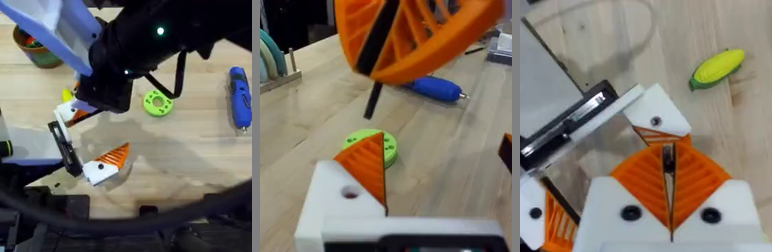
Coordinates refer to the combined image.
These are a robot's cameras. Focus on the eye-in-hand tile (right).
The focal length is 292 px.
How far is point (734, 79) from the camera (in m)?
0.44
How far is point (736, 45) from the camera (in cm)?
44.3
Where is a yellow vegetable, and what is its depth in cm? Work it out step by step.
Location: (718, 67)
Edge pixels: (688, 85), (743, 54)
Size in the image = √((743 − 688)² + (85 − 54)²) = 63 px
True size ≈ 9.0 cm
Distance from the camera = focal length × true size / size in the image = 292 × 9.0 / 63 = 41.7 cm
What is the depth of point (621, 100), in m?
0.24
